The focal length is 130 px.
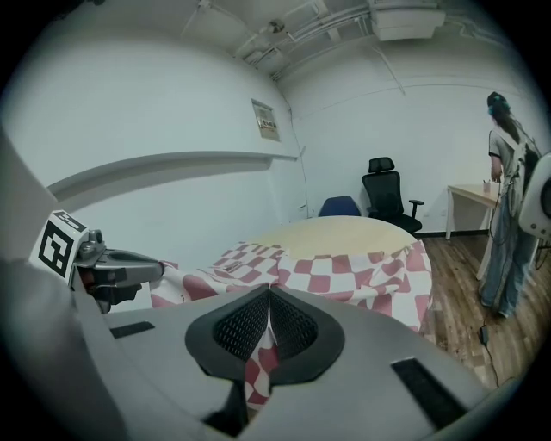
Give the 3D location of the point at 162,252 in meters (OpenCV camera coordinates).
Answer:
(-0.765, 0.208, 0.708)

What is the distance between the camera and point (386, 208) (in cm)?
132.0

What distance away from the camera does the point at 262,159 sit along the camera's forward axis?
1.42 metres

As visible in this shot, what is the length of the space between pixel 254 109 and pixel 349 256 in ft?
5.33

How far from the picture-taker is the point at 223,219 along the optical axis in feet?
3.53

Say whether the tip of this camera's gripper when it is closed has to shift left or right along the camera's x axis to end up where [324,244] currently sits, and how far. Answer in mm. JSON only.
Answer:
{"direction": "right", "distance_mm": 240}

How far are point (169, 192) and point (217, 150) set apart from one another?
466 mm

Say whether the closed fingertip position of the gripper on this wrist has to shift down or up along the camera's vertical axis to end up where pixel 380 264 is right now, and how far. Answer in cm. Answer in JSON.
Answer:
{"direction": "down", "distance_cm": 8.7}

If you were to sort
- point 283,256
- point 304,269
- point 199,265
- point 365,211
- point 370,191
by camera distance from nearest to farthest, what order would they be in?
point 304,269 < point 283,256 < point 199,265 < point 370,191 < point 365,211

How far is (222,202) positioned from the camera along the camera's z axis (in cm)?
107.0

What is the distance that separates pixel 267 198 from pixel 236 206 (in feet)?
1.41

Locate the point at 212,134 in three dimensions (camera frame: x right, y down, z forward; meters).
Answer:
(-0.481, -0.664, 0.829)

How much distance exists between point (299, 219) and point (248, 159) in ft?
3.54

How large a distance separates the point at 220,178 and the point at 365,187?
1.65 meters

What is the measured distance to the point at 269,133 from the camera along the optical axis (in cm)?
135.7

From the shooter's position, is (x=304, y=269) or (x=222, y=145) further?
(x=222, y=145)

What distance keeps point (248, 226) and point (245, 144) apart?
78.7cm

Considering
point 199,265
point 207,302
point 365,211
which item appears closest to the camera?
point 207,302

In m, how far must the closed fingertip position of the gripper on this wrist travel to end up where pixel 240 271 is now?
0.48

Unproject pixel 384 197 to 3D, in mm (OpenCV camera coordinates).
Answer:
(1341, -300, 1320)

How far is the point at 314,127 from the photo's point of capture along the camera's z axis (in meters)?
1.59

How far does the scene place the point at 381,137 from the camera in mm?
1188

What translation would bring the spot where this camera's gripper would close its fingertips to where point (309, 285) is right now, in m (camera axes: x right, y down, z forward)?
(0.111, 0.142, 0.264)

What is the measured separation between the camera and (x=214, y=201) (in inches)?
39.99

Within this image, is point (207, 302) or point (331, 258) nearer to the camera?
point (207, 302)

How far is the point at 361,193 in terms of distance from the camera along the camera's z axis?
5.242 ft

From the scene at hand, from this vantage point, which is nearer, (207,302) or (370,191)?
(207,302)
